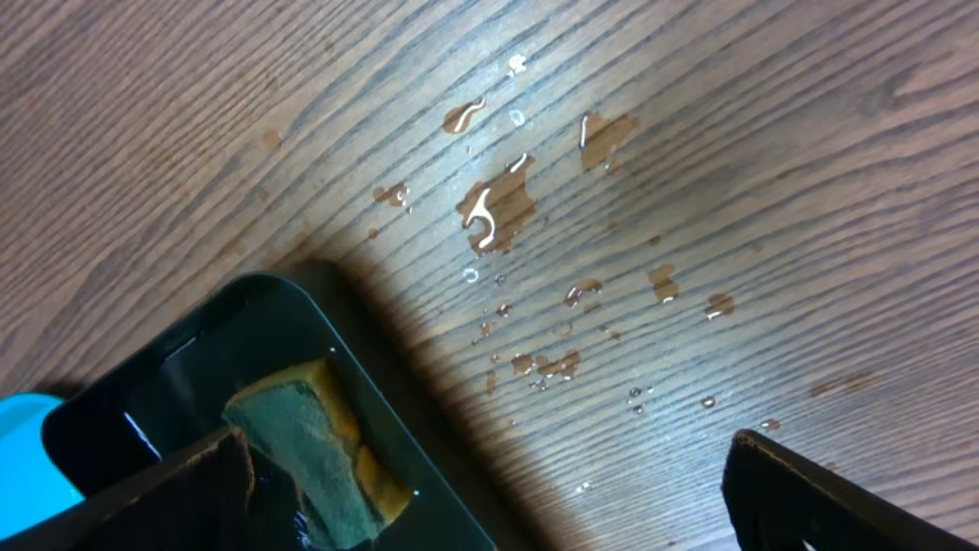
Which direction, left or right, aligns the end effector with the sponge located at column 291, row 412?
Left
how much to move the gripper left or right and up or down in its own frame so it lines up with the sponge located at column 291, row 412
Left: 3.6 inches; down: 3.3 inches
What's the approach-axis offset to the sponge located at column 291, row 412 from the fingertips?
4.4 inches
